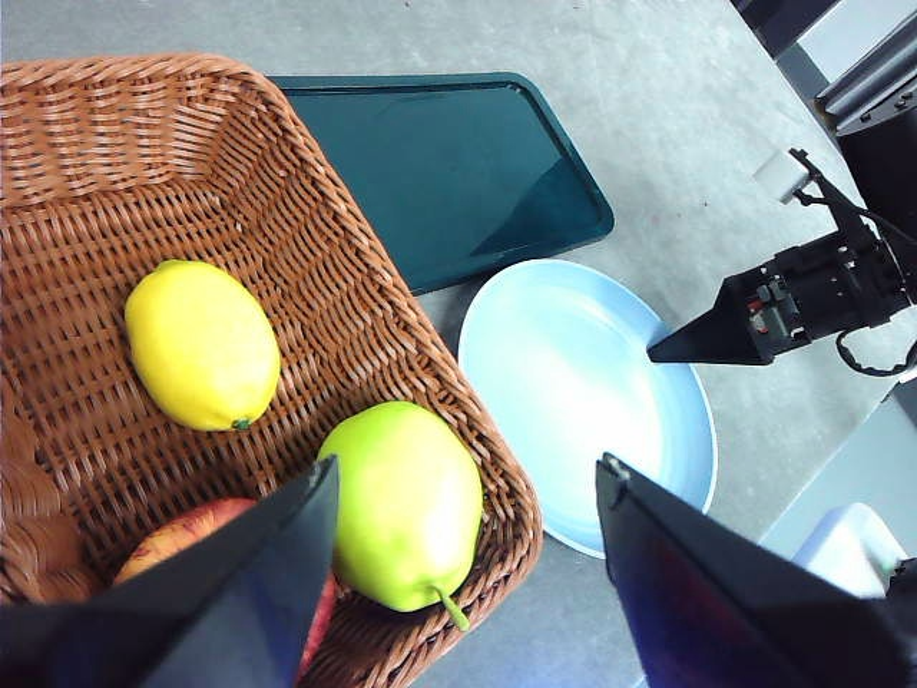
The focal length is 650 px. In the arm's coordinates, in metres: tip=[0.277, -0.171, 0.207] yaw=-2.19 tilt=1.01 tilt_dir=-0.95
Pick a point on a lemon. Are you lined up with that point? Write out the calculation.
Lemon: at (202, 346)
Where the gripper would land if lowered vertically: (260, 627)
Offset right in the picture: about -0.052 m
Offset up in the picture: about 0.090 m
Picture right, in the arm's axes = (cos(yaw), sin(yaw)) = (cos(-2.19), sin(-2.19)) = (-0.580, -0.814)
Picture up, in the arm's axes = (-sin(yaw), cos(yaw)) = (0.814, -0.580)
Move = offset right * picture right + offset up * picture up = -0.052 * (-0.580, -0.814) + 0.090 * (0.814, -0.580) = (0.103, -0.010) m
Target = tip + move = (0.277, -0.171) + (0.103, -0.010) = (0.380, -0.181) m
Distance to move = sqrt(0.103^2 + (-0.010)^2) = 0.103 m
Lined up (within 0.02 m)? 0.103 >= 0.02, so no
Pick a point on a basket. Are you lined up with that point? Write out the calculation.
Basket: at (431, 366)
Where the gripper would land if lowered vertically: (260, 627)
Offset right in the picture: about 0.050 m
Offset up in the picture: about 0.111 m
Picture right, in the arm's axes = (cos(yaw), sin(yaw)) = (cos(-2.19), sin(-2.19)) = (-0.580, -0.814)
Picture up, in the arm's axes = (-sin(yaw), cos(yaw)) = (0.814, -0.580)
Move = offset right * picture right + offset up * picture up = 0.050 * (-0.580, -0.814) + 0.111 * (0.814, -0.580) = (0.061, -0.105) m
Target = tip + move = (0.277, -0.171) + (0.061, -0.105) = (0.338, -0.276) m
Distance to move = sqrt(0.061^2 + (-0.105)^2) = 0.121 m
Lined up (within 0.02 m)? 0.121 >= 0.02, so no
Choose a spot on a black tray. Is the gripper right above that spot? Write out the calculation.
Black tray: at (431, 172)
Where the gripper would land if lowered vertically: (260, 627)
Offset right in the picture: about 0.063 m
Offset up in the picture: about 0.293 m
Picture right, in the arm's axes = (cos(yaw), sin(yaw)) = (cos(-2.19), sin(-2.19)) = (-0.580, -0.814)
Picture up, in the arm's axes = (-sin(yaw), cos(yaw)) = (0.814, -0.580)
Move = offset right * picture right + offset up * picture up = 0.063 * (-0.580, -0.814) + 0.293 * (0.814, -0.580) = (0.202, -0.221) m
Target = tip + move = (0.277, -0.171) + (0.202, -0.221) = (0.479, -0.392) m
Distance to move = sqrt(0.202^2 + (-0.221)^2) = 0.299 m
Lined up (within 0.02 m)? 0.299 >= 0.02, so no
